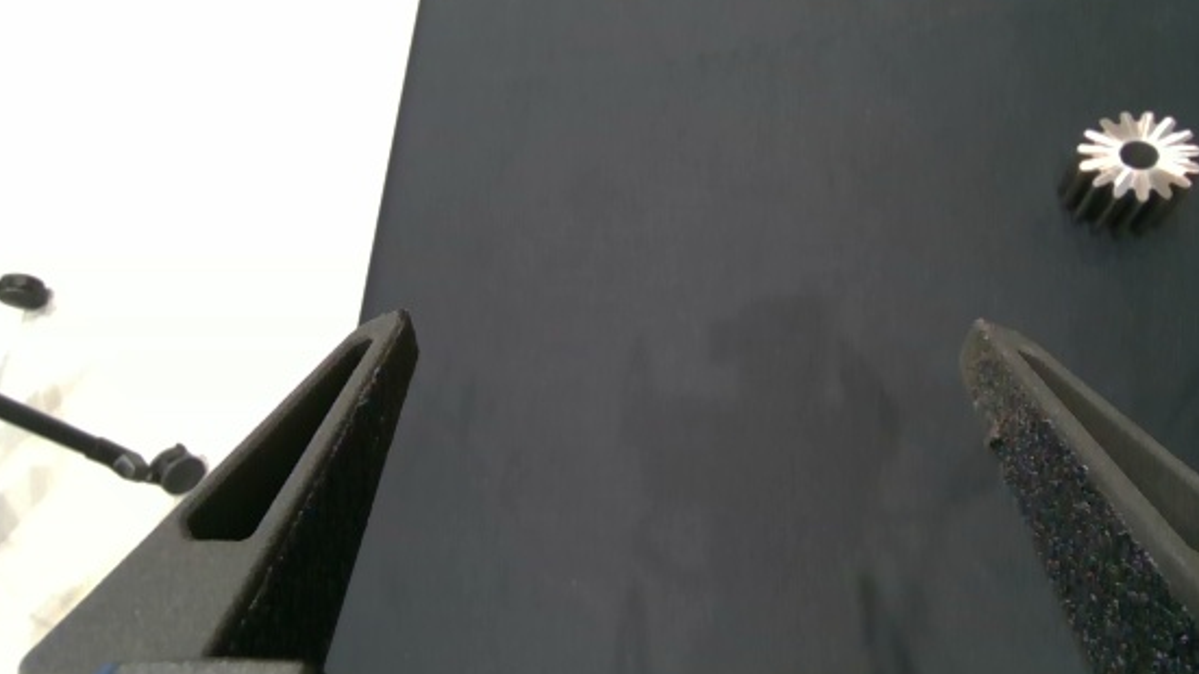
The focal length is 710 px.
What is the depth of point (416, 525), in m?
0.37
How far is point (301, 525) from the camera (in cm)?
7.9
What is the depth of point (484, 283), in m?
0.42
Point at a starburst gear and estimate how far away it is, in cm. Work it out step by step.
Pixel: (1132, 172)
Opposite edges: (1110, 227), (1155, 119)
Size in pixels = sqrt((1155 - 1110)^2 + (227 - 119)^2) = 117 px
Physical size ≈ 5.3 cm
Depth = focal length * physical size / size in pixels = 710 * 5.3 / 117 = 32.2 cm
